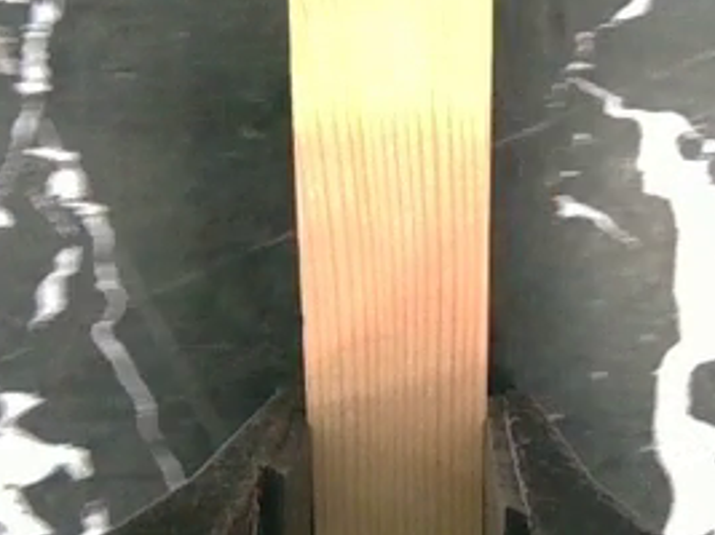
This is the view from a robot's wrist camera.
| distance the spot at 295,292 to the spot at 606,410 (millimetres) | 45 |
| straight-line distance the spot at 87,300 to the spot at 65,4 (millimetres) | 38 |
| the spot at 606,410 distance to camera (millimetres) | 155 |
